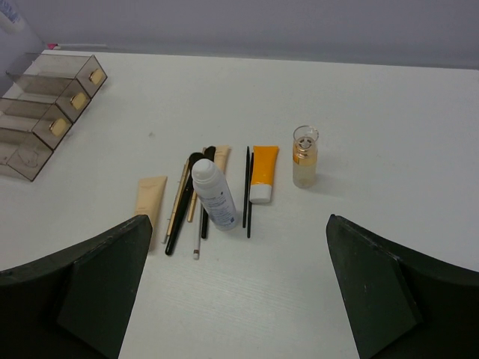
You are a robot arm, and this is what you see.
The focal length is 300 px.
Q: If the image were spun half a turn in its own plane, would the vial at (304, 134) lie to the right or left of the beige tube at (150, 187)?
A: left
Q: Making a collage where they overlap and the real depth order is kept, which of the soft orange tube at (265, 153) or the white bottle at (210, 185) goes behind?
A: the soft orange tube
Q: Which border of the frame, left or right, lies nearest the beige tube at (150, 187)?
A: left
